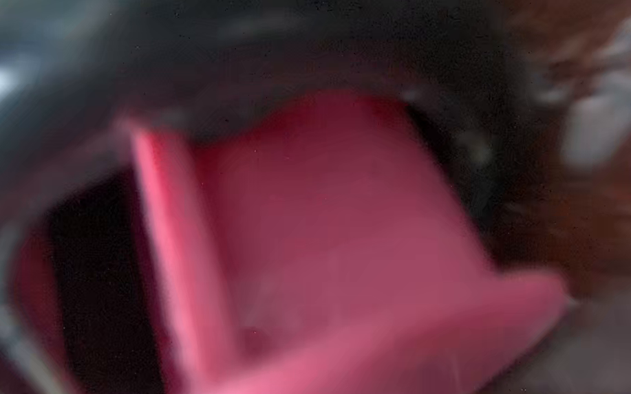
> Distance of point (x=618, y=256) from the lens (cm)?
4.8 centimeters.
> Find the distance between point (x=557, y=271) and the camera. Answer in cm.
5.7 centimeters.
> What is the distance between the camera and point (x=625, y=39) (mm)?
44 millimeters.
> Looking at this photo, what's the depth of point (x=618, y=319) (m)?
0.049 meters.
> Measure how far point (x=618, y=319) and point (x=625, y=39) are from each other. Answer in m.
0.031 meters.
